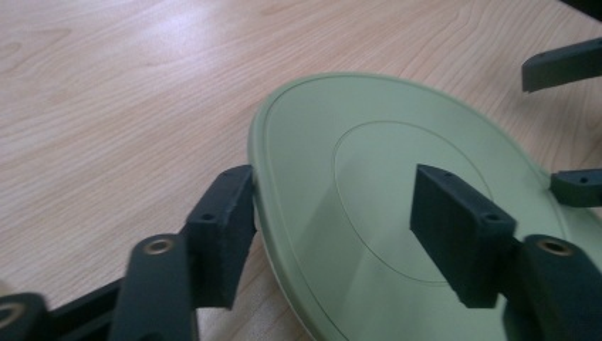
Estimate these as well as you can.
1. Which one is closer to the lens, the spot at pixel (570, 216) or the spot at pixel (385, 195), in this image?
Out of the spot at pixel (570, 216) and the spot at pixel (385, 195), closest to the camera is the spot at pixel (385, 195).
2. How much distance lies between the spot at pixel (385, 195) and the spot at pixel (570, 216), point to point (m)?
As the crow flies, the spot at pixel (385, 195) to the spot at pixel (570, 216) is 0.100m.
3. What distance separates the spot at pixel (489, 235) from the camera (m)?
From the lens, the spot at pixel (489, 235) is about 0.067m away.
4. Range to the spot at pixel (195, 61) (m)?
The spot at pixel (195, 61) has a depth from the camera of 0.184m.
5. the camera and the spot at pixel (256, 249) less than 0.09m apart? (yes/no)
no
6. Can you estimate how far the spot at pixel (256, 249) is from the spot at pixel (213, 205) (m)?
The segment joining the spot at pixel (213, 205) and the spot at pixel (256, 249) has a length of 0.062m.
7. is the spot at pixel (213, 205) nearer to camera compared to the spot at pixel (252, 174)
(yes/no)
yes
8. The spot at pixel (195, 61) to the spot at pixel (252, 174), how far (m)?
The actual distance between the spot at pixel (195, 61) and the spot at pixel (252, 174) is close to 0.118m.
